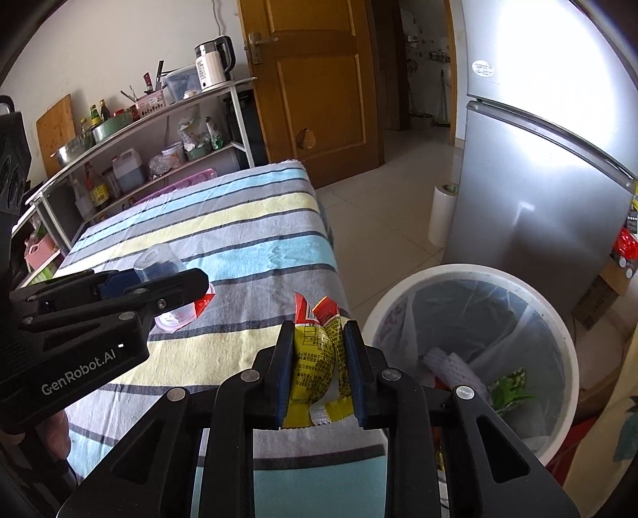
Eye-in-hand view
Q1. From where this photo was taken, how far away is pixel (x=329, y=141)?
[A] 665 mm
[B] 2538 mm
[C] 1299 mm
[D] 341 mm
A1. [C] 1299 mm

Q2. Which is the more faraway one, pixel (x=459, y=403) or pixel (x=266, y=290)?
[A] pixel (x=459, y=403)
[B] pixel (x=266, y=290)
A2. [B] pixel (x=266, y=290)

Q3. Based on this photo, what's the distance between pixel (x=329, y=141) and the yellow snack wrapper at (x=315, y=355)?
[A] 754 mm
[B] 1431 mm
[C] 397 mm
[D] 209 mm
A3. [B] 1431 mm

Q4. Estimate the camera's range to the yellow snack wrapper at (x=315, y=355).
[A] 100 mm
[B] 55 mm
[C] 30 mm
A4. [A] 100 mm

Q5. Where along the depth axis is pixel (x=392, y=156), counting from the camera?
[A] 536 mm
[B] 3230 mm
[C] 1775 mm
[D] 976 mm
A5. [C] 1775 mm

